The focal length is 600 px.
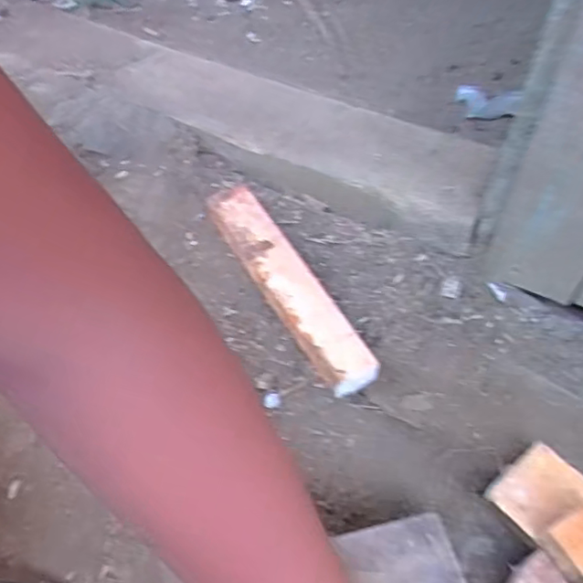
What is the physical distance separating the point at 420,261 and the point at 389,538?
1.019 ft

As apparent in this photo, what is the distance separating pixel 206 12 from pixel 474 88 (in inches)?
19.33

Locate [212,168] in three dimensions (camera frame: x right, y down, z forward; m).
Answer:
(-0.098, -0.152, 0.736)

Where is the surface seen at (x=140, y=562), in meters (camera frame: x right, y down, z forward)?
(-0.122, 0.219, 0.481)

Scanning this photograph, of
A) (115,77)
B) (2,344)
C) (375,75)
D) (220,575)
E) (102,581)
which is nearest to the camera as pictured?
(2,344)

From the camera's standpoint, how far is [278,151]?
67.7 centimetres

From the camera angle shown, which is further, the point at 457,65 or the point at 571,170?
the point at 457,65

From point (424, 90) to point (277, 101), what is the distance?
11.24 inches

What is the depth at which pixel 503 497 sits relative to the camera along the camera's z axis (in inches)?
17.61

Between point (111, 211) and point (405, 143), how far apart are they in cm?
49.0

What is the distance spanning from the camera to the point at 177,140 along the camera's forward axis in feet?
2.384

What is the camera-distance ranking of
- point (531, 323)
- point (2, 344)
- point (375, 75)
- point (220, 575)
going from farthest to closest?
1. point (375, 75)
2. point (531, 323)
3. point (220, 575)
4. point (2, 344)

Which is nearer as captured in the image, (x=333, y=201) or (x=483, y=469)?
(x=483, y=469)

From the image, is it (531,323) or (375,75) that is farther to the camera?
(375,75)

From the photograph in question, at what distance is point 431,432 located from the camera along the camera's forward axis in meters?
0.530

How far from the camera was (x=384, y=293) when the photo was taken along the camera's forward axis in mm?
632

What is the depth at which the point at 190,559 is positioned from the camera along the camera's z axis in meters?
0.261

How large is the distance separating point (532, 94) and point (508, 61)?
19.86 inches

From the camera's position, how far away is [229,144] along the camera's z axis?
69.8 centimetres

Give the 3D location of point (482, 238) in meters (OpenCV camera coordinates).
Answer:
(0.191, -0.053, 0.598)

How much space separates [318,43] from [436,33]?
199 mm

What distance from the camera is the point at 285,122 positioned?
0.719 metres

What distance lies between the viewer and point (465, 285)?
61.5 centimetres
